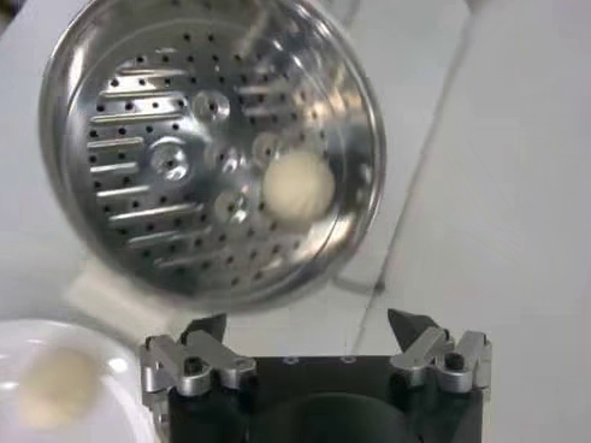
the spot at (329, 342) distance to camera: 57.5 cm.
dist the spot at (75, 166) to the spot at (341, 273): 38.3 cm.
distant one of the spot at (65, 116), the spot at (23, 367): The spot at (23, 367).
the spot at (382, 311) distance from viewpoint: 61.1 cm.
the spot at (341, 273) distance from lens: 59.5 cm.
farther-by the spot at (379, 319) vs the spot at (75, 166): 25.9 cm.
